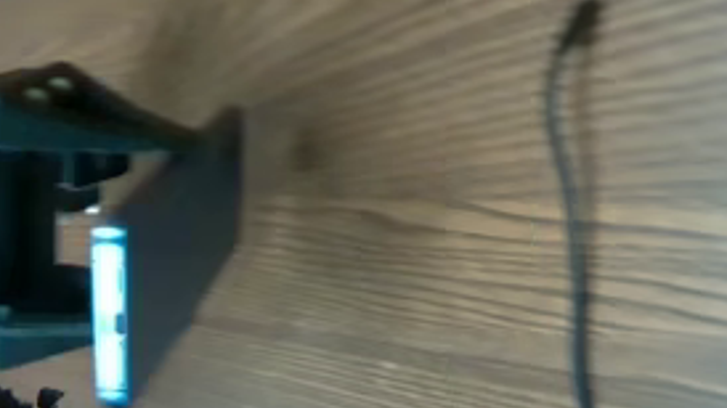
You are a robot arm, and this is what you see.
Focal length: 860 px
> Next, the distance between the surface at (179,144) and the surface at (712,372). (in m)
The distance of the surface at (179,144) from the surface at (712,372) is about 0.229 metres.
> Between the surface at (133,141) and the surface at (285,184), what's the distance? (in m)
As the crow flies, the surface at (133,141) to the surface at (285,184) is 0.158 metres.
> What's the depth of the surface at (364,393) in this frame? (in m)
The surface at (364,393) is at a depth of 0.462 metres.
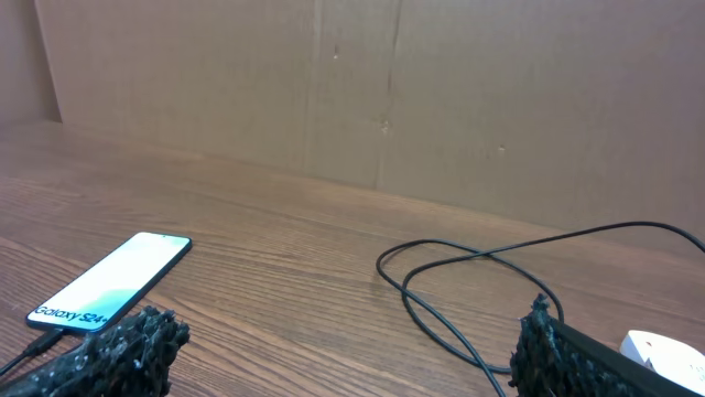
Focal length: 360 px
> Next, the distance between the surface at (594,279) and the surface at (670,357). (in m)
The distance of the surface at (594,279) from the surface at (670,357) is about 0.153 metres.
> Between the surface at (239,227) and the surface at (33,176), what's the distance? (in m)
As the crow flies, the surface at (239,227) to the surface at (33,176) is 0.397 metres.
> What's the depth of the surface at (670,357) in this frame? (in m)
The surface at (670,357) is at a depth of 0.310 metres.
